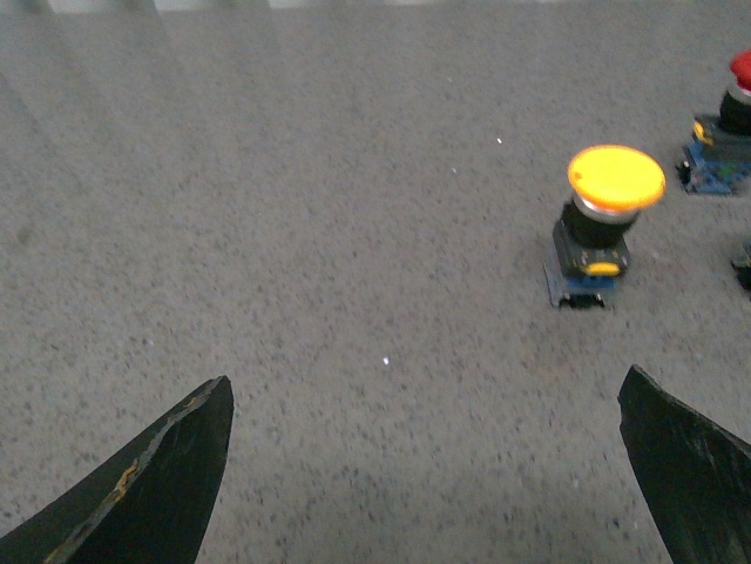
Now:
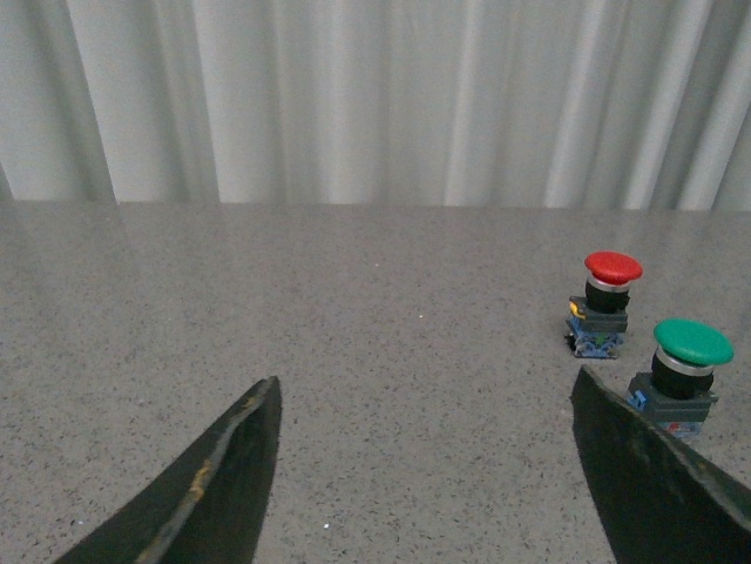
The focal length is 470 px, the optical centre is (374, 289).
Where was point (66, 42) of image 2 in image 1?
out of view
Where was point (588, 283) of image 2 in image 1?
[728, 96]
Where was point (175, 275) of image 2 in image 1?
[224, 95]
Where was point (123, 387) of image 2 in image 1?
[179, 215]
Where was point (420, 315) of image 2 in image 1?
[499, 139]
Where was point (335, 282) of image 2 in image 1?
[400, 100]
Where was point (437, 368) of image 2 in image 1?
[514, 201]
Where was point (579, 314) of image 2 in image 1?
[704, 138]
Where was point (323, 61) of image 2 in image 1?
out of view
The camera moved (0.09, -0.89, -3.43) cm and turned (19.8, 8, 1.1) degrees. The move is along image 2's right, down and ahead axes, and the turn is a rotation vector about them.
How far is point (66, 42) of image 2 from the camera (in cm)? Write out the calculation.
Match in image 1: out of view, so can't triangulate
Estimated depth: about 58.9 cm
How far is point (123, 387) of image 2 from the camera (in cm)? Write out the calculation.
Match in image 1: (179, 215)
Lens distortion: small
With the camera's turn undone = (179, 215) rotated by (-19.8, -8, -1.1) degrees = (95, 385)
Shift in x = 95 - 123 = -28 px
Pixels from centre = 95 - 374 = -279 px
Depth = (focal length * move right - pixels from centre * move ahead) / shift = (470 * 0.09 - (-279) * (-3.43)) / (-28) = (42.3 - 956.97) / (-28) = -914.67 / (-28) = 32.7 cm
